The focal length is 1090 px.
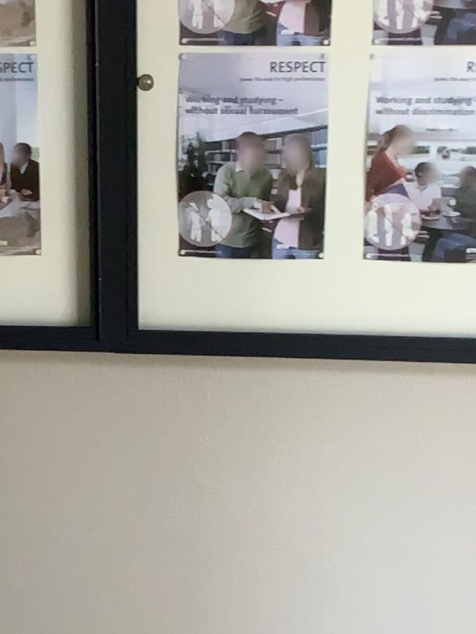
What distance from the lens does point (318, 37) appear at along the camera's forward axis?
211cm

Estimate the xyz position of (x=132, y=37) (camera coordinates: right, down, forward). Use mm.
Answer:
(-206, -552, 2113)

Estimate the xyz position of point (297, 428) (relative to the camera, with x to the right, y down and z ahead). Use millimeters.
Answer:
(123, 232, 2363)

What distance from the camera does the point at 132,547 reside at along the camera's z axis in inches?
96.3

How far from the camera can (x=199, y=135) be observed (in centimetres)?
217

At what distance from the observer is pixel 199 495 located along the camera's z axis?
2.41m

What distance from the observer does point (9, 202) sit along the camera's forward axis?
7.27 ft

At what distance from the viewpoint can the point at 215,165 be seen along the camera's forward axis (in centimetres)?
219

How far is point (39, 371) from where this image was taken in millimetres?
2331

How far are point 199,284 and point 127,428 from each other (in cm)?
36

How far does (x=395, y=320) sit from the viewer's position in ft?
7.52

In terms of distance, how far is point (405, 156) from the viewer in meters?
2.19

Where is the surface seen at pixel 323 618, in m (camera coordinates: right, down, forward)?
(0.18, 0.65, 2.49)
